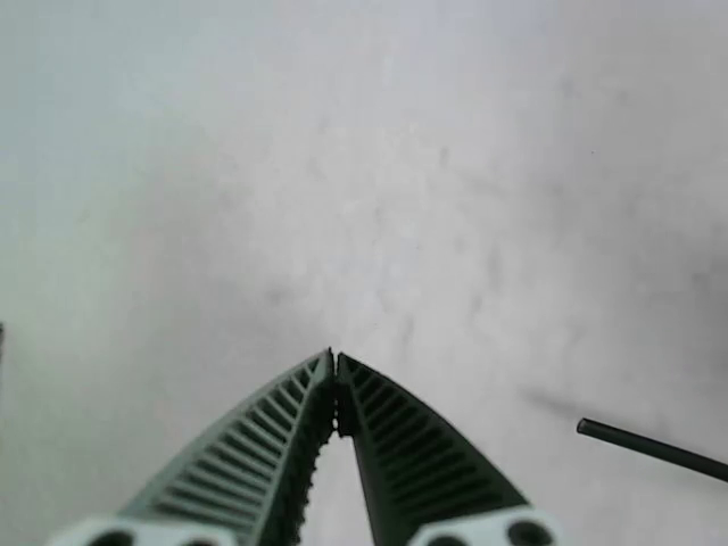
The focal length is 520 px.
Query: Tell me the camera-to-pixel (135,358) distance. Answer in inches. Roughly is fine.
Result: 7
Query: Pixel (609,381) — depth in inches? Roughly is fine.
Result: 6
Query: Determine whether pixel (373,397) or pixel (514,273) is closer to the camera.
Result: pixel (373,397)
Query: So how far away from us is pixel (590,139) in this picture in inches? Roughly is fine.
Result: 7
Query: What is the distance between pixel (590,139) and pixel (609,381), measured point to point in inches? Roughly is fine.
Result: 3
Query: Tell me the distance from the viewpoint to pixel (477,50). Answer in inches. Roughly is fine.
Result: 7
